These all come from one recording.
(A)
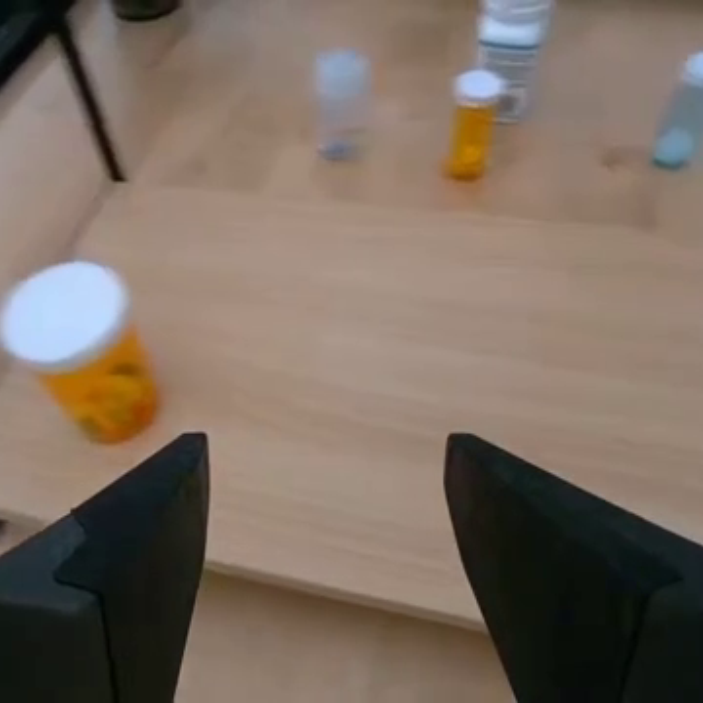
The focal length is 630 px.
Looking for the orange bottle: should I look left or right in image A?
Left.

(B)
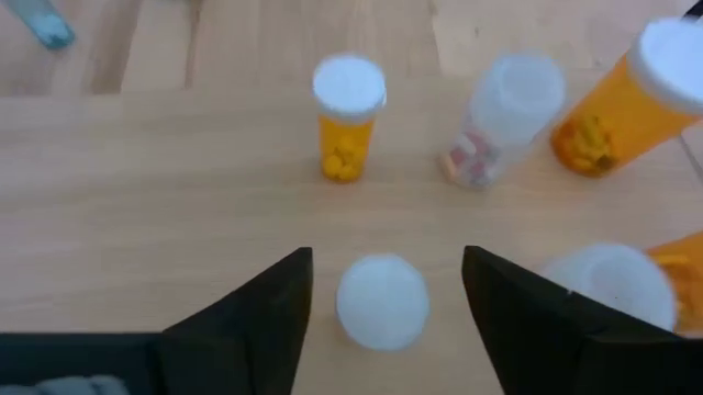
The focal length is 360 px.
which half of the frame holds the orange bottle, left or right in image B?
Right.

